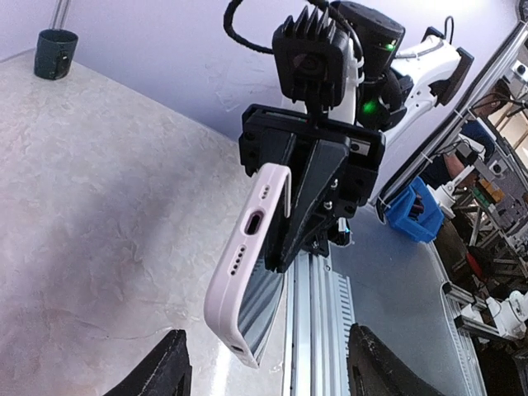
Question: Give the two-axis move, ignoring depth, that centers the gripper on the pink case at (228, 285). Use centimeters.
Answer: For the TCP to aim directly at the pink case, the required in-plane correction is 1.3 centimetres to the left and 2.1 centimetres up.

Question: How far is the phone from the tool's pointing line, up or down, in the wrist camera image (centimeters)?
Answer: In the gripper's own frame, the phone's up/down displacement from the approach line is 1.6 centimetres up.

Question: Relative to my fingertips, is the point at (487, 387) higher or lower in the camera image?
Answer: The point at (487, 387) is lower in the camera image.

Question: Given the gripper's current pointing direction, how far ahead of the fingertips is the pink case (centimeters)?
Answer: The approach depth from the fingertips to the pink case is about 0.8 centimetres.

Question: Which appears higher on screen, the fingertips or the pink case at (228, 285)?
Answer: In the image, the pink case at (228, 285) appears higher than the fingertips.

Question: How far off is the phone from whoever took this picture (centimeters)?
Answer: The distance from the camera to the phone comes out to 9.0 centimetres.

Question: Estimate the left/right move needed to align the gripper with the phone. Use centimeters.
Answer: To be in line with the phone, the fingertips should slide 1.0 centimetres to the left.

